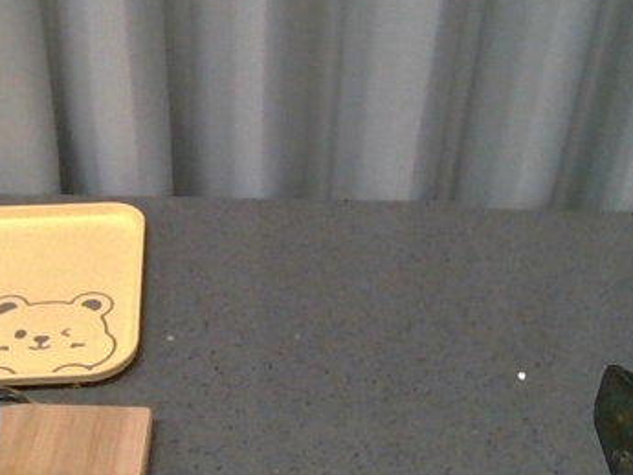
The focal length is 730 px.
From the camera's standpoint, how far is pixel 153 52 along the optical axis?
0.644 m

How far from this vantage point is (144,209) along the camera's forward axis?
0.677 meters

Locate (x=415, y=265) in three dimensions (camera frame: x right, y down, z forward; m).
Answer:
(0.081, 0.023, 0.626)

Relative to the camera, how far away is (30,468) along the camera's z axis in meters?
0.388

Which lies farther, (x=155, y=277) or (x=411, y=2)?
(x=411, y=2)

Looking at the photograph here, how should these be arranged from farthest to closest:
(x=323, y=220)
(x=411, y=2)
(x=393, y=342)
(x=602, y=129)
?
(x=602, y=129) → (x=323, y=220) → (x=411, y=2) → (x=393, y=342)

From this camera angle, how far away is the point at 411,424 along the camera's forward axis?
0.466 meters

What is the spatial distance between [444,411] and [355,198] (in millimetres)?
313

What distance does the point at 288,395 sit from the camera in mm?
477

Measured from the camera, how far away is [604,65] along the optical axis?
703mm

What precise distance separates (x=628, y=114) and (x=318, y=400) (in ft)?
1.419

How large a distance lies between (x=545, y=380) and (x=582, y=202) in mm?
313

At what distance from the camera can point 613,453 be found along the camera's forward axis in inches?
4.06

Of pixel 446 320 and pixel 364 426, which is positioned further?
pixel 446 320

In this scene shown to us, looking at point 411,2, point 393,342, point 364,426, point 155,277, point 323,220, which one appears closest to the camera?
point 364,426

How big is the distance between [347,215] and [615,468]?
1.943 feet

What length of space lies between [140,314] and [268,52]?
26.8 centimetres

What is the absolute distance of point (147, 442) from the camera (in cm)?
41.6

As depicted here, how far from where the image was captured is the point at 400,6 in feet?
2.097

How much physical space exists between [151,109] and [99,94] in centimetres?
4.9

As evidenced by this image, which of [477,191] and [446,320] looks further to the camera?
[477,191]

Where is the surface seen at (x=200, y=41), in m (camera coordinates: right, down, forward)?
(-0.107, -0.182, 0.664)

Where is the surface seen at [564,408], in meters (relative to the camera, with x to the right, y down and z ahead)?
(0.157, 0.109, 0.493)
